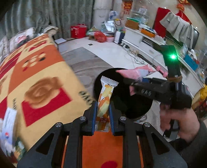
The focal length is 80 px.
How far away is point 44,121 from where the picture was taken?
136 millimetres

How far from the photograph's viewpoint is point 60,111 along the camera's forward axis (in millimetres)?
162

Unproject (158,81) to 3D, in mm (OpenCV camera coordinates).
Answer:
(148, -9, 171)

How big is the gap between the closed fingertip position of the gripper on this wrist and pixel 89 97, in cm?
7.3

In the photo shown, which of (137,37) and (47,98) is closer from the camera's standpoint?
(47,98)

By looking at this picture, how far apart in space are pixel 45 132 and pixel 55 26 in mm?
2049

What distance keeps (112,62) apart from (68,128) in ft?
3.82

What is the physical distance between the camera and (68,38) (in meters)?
1.72

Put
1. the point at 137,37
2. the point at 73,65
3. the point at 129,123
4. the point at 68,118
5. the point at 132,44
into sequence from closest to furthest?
1. the point at 129,123
2. the point at 68,118
3. the point at 73,65
4. the point at 137,37
5. the point at 132,44

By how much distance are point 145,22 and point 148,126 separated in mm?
1969

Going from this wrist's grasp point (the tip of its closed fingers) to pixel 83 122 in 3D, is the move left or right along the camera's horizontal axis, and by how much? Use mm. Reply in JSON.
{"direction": "left", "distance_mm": 18}

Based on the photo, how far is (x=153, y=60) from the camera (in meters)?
1.22

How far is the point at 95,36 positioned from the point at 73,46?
22.72 inches

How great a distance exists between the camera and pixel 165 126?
0.13m

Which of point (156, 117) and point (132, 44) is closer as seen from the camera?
point (156, 117)

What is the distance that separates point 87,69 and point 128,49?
1031 mm

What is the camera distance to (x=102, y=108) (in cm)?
10.5

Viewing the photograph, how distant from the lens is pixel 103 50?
4.493 feet

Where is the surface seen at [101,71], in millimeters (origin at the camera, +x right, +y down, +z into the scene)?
(-15, -159, 987)

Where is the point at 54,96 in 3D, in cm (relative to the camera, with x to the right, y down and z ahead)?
(-12.8, 3.2, 18.3)

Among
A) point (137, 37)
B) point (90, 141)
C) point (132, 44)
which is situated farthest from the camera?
point (132, 44)

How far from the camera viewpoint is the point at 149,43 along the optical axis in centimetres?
116.6

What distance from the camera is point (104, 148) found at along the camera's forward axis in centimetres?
12.2

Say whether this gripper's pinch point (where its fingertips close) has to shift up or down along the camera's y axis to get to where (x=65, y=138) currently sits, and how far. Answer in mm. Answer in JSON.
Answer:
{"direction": "down", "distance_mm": 19}

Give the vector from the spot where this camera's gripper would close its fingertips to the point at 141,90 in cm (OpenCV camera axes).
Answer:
(7.3, -2.4, 0.3)

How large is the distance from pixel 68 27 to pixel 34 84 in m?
2.06
